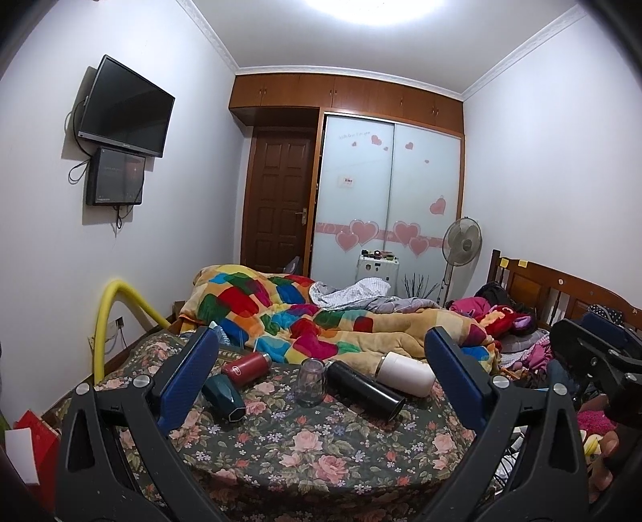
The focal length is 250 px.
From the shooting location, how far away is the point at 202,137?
182.9cm

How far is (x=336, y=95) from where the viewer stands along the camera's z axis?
2108mm

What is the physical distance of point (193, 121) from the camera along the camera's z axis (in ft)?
5.253

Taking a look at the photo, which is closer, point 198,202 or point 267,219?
point 198,202

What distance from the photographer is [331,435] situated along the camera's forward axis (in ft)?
1.255

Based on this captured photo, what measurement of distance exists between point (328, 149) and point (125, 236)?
1.911 metres

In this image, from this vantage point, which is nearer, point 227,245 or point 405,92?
point 405,92

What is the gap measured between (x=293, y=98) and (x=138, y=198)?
181.7 centimetres

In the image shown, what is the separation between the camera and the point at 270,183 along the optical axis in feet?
9.587

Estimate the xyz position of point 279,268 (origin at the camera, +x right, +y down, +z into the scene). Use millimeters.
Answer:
(-539, 124, 3091)

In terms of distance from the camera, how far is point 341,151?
225.0cm

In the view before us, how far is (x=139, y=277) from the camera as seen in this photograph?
127.1cm

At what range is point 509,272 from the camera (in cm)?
133.6

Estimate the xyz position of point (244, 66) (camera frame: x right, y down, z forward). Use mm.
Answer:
(-842, -2109, 1999)

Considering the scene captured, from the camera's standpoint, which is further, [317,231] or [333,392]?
[317,231]

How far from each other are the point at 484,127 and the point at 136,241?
9.645 feet

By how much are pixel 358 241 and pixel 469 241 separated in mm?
1062
